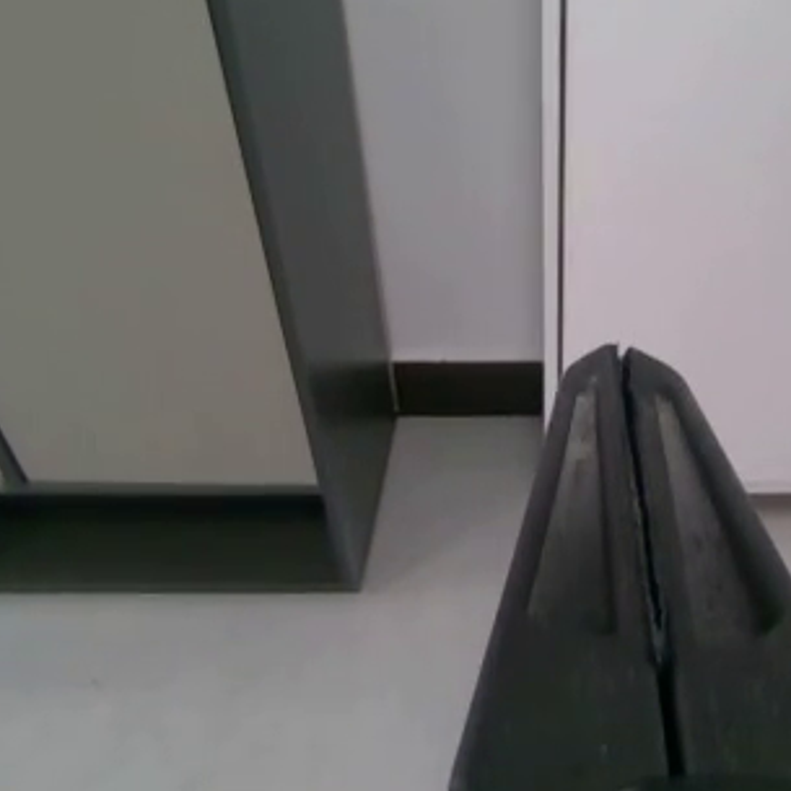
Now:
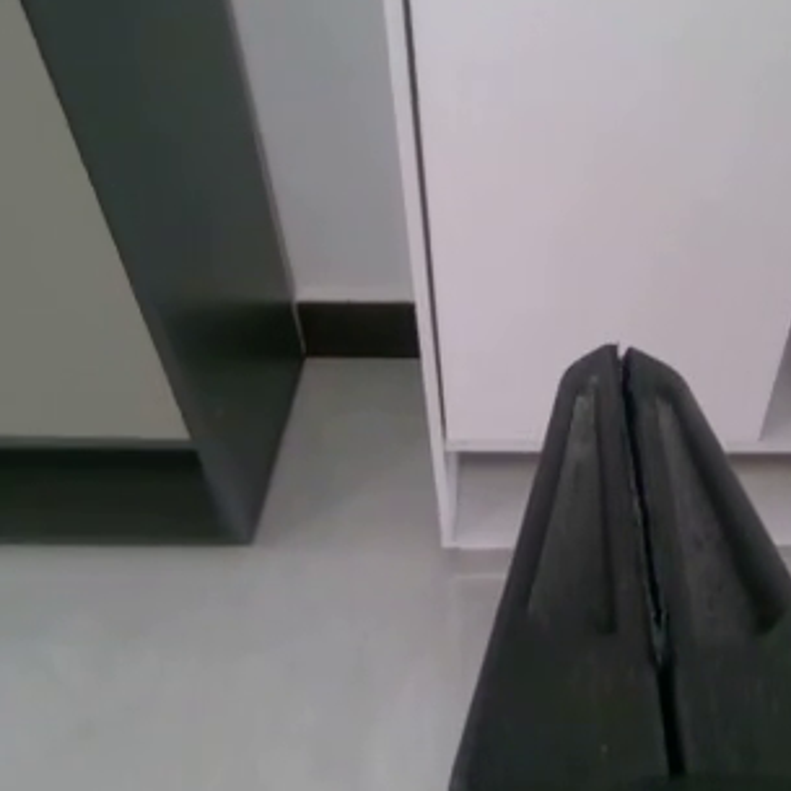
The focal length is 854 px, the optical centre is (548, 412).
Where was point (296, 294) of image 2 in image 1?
[393, 355]
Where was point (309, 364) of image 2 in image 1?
[402, 422]
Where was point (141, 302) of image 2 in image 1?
[291, 352]
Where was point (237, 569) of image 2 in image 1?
[346, 617]
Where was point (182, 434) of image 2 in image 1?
[311, 479]
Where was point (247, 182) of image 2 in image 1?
[362, 249]
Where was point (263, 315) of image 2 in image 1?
[368, 373]
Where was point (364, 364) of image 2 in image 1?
[457, 421]
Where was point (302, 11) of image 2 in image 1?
[419, 94]
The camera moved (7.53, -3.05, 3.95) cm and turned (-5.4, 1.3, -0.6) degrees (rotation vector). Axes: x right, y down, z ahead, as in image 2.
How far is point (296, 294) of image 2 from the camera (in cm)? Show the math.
In image 1: (393, 355)
Lens distortion: small
Without the rotation = (393, 355) rotated by (5.4, -1.3, 0.6) degrees = (372, 271)
Parallax in x = 372 - 296 = 76 px
Pixels from centre = 372 - 548 = -176 px
Depth = (focal length * move right - pixels from centre * move ahead) / parallax = (854 * 7.53 - (-176) * 3.95) / 76 = (6430.62 - (-695.2)) / 76 = 7125.82 / 76 = 93.8 cm
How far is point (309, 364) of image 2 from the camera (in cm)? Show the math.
In image 1: (402, 422)
Lens distortion: small
Without the rotation = (402, 422) rotated by (5.4, -1.3, 0.6) degrees = (382, 340)
Parallax in x = 382 - 309 = 73 px
Pixels from centre = 382 - 548 = -166 px
Depth = (focal length * move right - pixels from centre * move ahead) / parallax = (854 * 7.53 - (-166) * 3.95) / 73 = (6430.62 - (-655.7)) / 73 = 7086.32 / 73 = 97.1 cm
